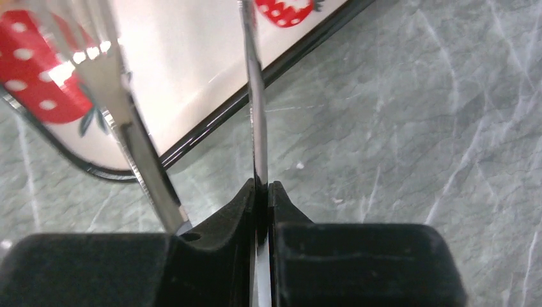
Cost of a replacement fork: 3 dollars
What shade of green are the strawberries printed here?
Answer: They are red, not green.
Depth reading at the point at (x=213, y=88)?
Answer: 16cm.
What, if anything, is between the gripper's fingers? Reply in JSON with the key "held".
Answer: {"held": "a thin, shiny metal utensil seen edge-on"}
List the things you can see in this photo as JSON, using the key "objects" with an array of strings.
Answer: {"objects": ["black gripper fingers", "thin metal utensil", "fork", "white tray with a dark rim and a strawberry pattern", "grey marble-look surface"]}
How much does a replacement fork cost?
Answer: A replacement fork costs 3 dollars.
